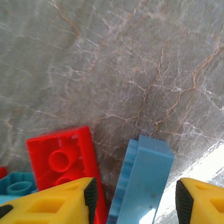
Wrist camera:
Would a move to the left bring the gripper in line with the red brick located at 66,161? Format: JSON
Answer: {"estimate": true}
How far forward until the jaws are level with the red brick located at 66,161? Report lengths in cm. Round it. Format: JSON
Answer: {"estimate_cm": 2}
